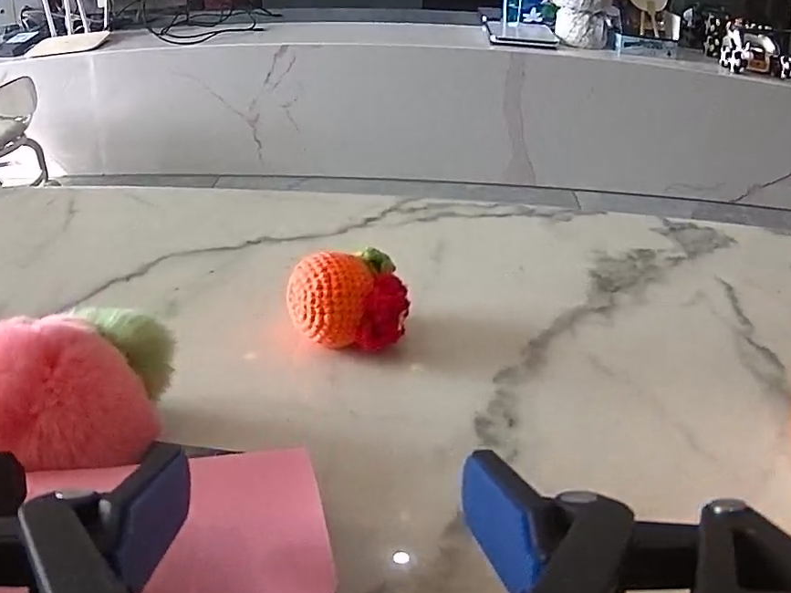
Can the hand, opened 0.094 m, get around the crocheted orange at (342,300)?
Yep.
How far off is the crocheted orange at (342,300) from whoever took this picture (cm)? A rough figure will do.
29 cm.
